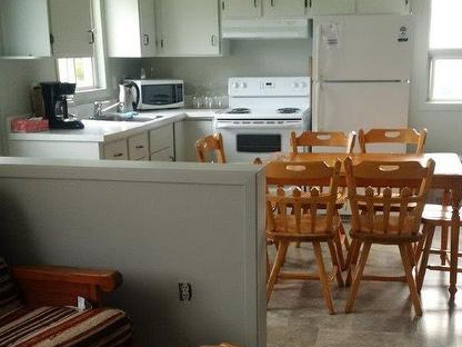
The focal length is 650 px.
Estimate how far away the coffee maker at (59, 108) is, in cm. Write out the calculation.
Endpoints: (61, 81), (61, 129)
Physical size ≈ 32.0 cm
Size in the image = 129 - 81 = 48 px
Depth = focal length * physical size / size in the image = 650 * 32.0 / 48 = 433.3 cm
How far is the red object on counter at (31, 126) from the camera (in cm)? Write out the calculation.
Endpoints: (10, 125), (48, 124)
Physical size ≈ 24.8 cm
Size in the image = sqrt((48 - 10)^2 + (125 - 124)^2) = 38 px
Depth = focal length * physical size / size in the image = 650 * 24.8 / 38 = 424.2 cm
